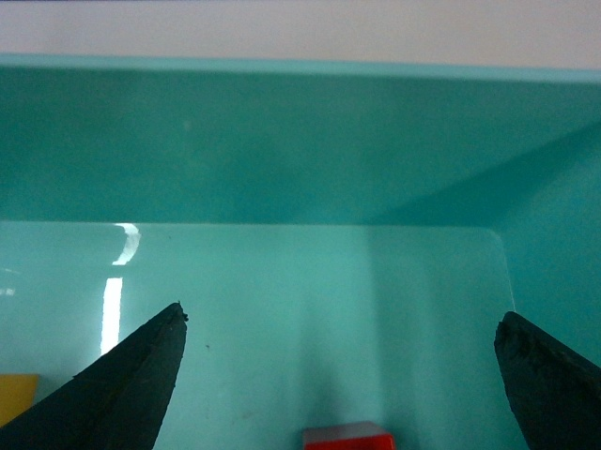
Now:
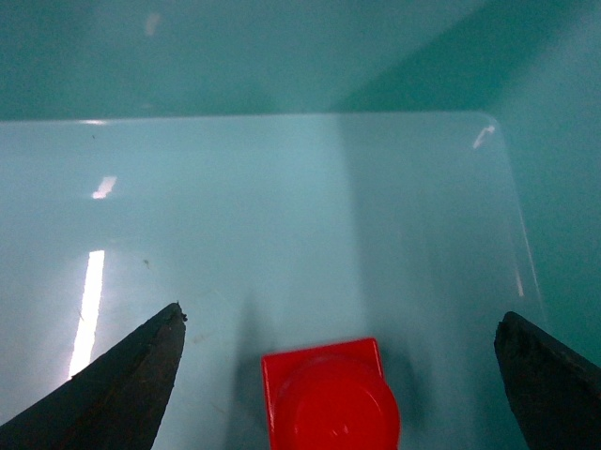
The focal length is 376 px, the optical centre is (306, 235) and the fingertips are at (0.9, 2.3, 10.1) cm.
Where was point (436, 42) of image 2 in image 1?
[451, 187]
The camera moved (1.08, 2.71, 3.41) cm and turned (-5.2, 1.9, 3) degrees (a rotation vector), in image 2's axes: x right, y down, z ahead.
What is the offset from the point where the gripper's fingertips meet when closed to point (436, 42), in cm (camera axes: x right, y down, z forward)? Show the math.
Match in image 1: (451, 187)
Lens distortion: small
Without the rotation = (451, 187) rotated by (5.2, -1.9, -3) degrees = (436, 145)
Parallax in y = 145 − 42 = 103 px
Pixels from centre = 145 − 235 = -90 px
Depth = (focal length × move down − pixels from centre × move ahead) ÷ parallax = (376 × 2.71 − (-90) × 3.41) ÷ 103 = (1018.96 − (-306.9)) ÷ 103 = 1325.86 ÷ 103 = 12.9 cm
Right of the camera = (x − centre x) × depth ÷ focal length = (436 − 306) × 12.9 ÷ 376 = 4.5 cm
Down from the camera = (y − centre y) × depth ÷ focal length = (42 − 235) × 12.9 ÷ 376 = -6.6 cm
Offset = (right, down, depth) − fingertips = (4.5, -6.6, 12.9) − (0.9, 2.3, 10.1) = (3.6, -8.9, 2.8) cm
Between the fingers? no
